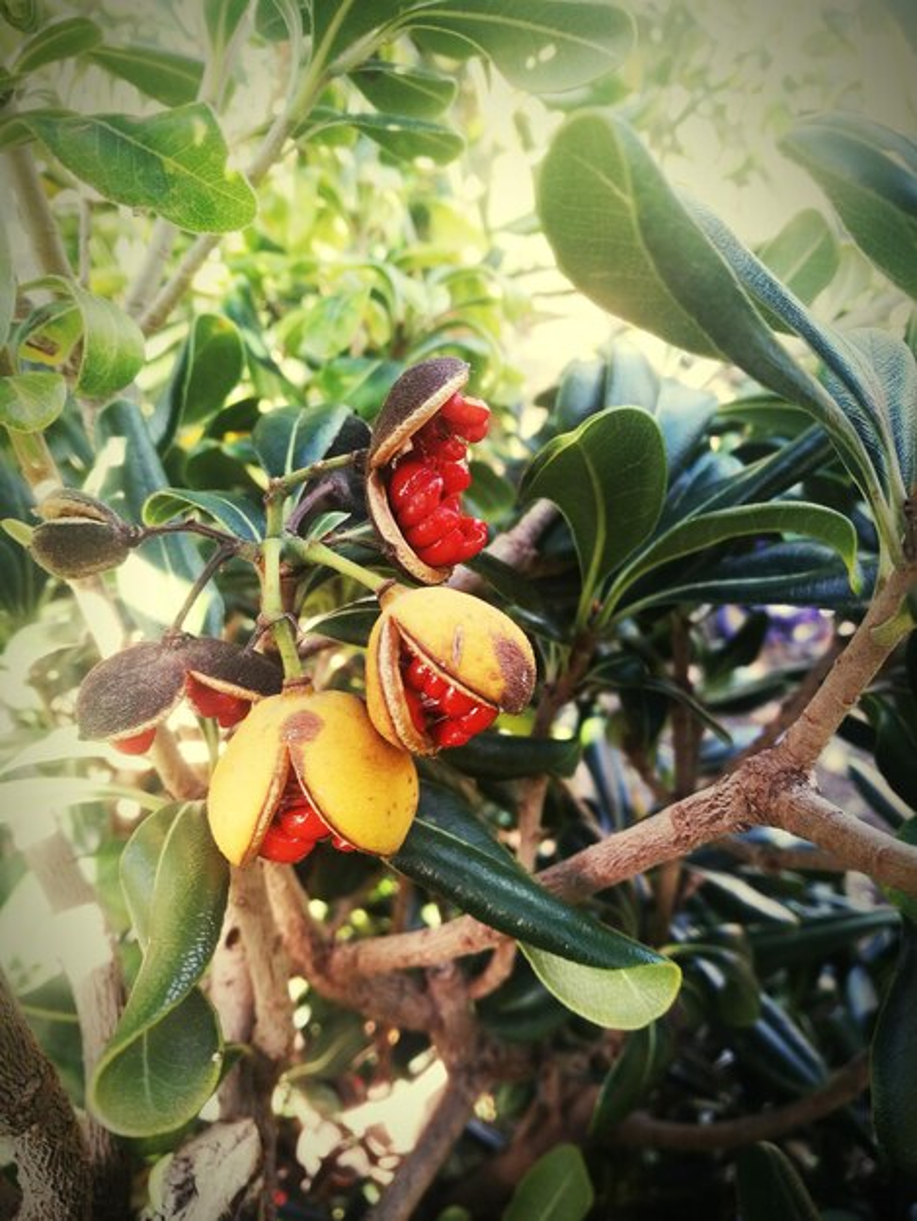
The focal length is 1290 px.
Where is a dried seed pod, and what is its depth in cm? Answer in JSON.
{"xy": [426, 471], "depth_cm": 9.2}
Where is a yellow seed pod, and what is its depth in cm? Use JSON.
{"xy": [313, 773], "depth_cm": 8.3}
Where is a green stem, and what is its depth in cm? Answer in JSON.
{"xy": [336, 562], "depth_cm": 9.1}
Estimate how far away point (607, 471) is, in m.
0.112
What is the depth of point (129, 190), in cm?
9.7
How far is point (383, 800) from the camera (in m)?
0.085
